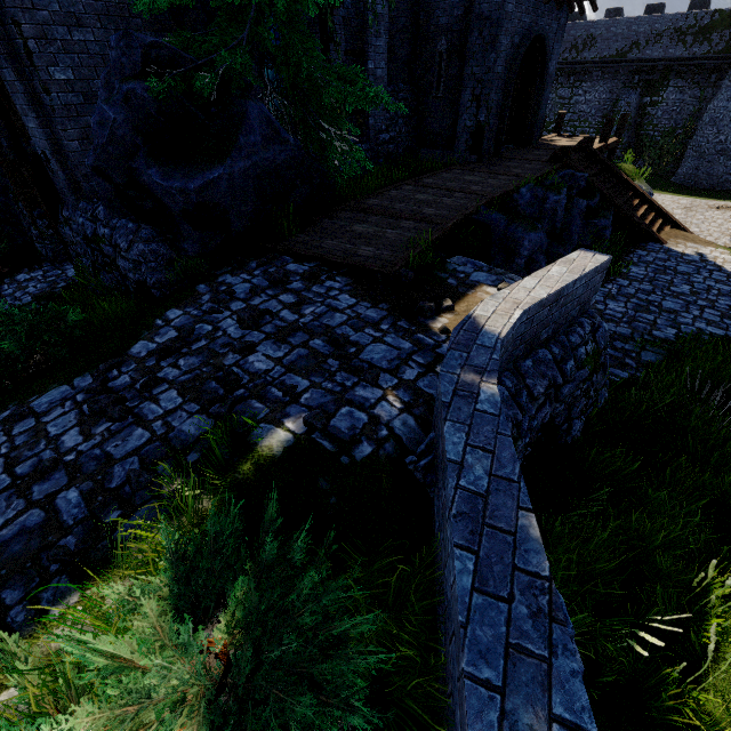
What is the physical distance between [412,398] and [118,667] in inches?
117

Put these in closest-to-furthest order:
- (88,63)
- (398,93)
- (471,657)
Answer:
(471,657)
(88,63)
(398,93)

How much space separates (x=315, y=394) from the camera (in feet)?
12.5

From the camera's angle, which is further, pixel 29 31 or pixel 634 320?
pixel 634 320

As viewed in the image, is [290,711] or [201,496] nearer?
[290,711]

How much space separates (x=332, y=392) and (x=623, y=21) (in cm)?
4200

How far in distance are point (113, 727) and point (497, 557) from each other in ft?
5.47

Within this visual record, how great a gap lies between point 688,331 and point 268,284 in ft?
30.0

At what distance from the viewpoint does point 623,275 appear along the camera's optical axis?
415 inches

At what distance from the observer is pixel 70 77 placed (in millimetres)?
6797

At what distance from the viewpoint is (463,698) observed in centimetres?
154

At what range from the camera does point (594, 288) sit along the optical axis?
5203 mm

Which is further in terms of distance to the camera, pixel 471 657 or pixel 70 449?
pixel 70 449

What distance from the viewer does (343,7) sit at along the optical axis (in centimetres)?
1020

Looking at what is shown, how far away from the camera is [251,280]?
19.9ft

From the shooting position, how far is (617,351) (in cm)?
769

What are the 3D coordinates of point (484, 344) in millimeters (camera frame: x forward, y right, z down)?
(3447, 1126, -199)

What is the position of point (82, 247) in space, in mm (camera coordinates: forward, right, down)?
(8359, -6465, -2704)

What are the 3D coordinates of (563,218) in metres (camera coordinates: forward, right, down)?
(10.49, 5.69, -4.21)

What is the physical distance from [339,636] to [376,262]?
574 centimetres

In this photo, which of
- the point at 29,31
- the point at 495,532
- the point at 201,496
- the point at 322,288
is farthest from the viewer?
the point at 29,31

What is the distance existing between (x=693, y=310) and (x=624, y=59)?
33539 millimetres

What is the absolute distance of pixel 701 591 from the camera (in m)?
4.01
